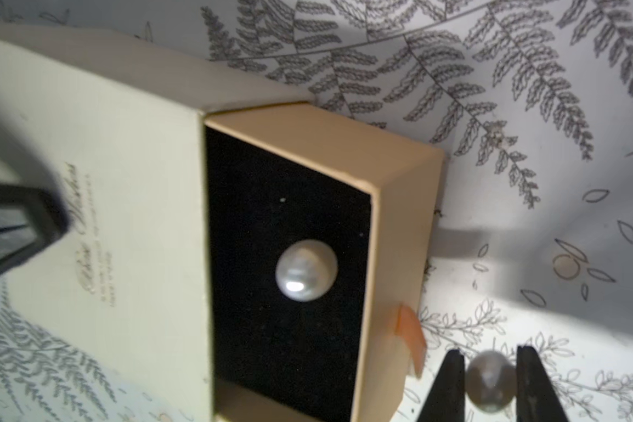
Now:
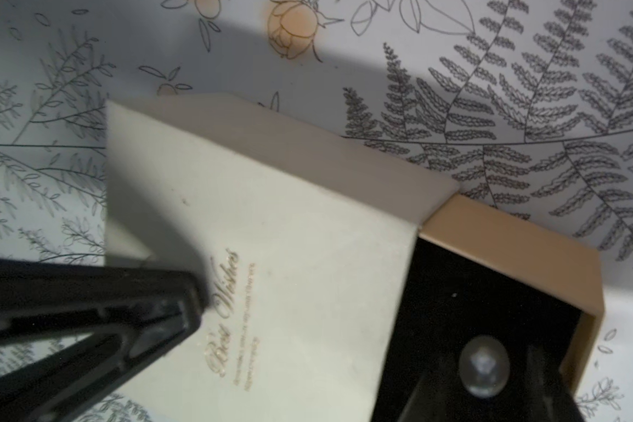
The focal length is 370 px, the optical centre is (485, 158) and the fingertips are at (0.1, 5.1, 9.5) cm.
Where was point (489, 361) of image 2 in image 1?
[306, 262]
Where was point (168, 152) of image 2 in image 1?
out of view
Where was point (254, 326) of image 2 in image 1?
[104, 240]
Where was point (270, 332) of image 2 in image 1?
[116, 244]
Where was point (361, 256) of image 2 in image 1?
[164, 152]
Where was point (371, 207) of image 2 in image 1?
[158, 96]
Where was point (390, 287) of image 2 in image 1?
[193, 181]
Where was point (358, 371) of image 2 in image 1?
[189, 277]
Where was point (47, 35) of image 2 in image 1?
out of view
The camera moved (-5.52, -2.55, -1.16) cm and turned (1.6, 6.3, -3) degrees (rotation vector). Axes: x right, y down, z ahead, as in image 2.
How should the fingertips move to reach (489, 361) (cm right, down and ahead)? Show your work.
Match in image 1: (306, 262)
Lens distortion: small
Corrected for the turn = (306, 262) rotated by (-1.6, -6.3, 3) degrees = (245, 269)
Disparity in x = 245 - 489 = -244 px
Pixels from centre = 245 - 485 = -240 px
Depth = (focal length * move right - pixels from centre * move ahead) / disparity = (370 * (-5.52) - (-240) * (-1.16)) / (-244) = (-2042.4 - 278.4) / (-244) = -2320.8 / (-244) = 9.5 cm
Right of the camera ~ 0.1 cm
Down from the camera ~ 4.8 cm
From the fingertips = (right, down, depth) - fingertips = (0.1, 4.8, 9.5) - (0.1, 5.1, 9.5) = (0.0, -0.3, 0.0) cm
Would closing now pinch that exact spot? yes
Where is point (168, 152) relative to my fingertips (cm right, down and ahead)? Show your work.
Match in image 1: out of view, so can't triangulate
Depth by eye ~ 9.6 cm
Right of the camera = (x - centre x) * depth / focal length = (168 - 485) * 9.6 / 370 = -8.2 cm
Down from the camera = (y - centre y) * depth / focal length = (152 - 158) * 9.6 / 370 = -0.2 cm
From the fingertips = (right, down, depth) - fingertips = (-8.2, -0.2, 9.6) - (0.1, 5.1, 9.5) = (-8.3, -5.3, 0.1) cm
Would closing now pinch that exact spot? no
